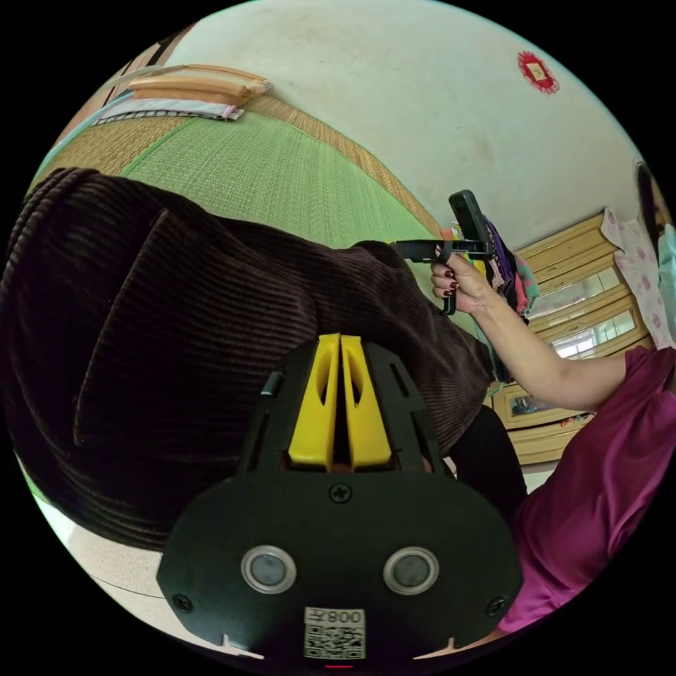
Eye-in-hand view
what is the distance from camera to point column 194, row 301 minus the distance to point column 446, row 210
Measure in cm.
-144.2 cm

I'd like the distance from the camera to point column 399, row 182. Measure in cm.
125.9 cm

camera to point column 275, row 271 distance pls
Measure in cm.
27.1 cm

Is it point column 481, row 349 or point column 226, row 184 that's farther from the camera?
Point column 481, row 349

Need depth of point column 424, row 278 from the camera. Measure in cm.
86.7 cm

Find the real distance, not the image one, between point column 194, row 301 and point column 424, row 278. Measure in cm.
92.8 cm

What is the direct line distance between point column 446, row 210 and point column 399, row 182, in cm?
73.3 cm

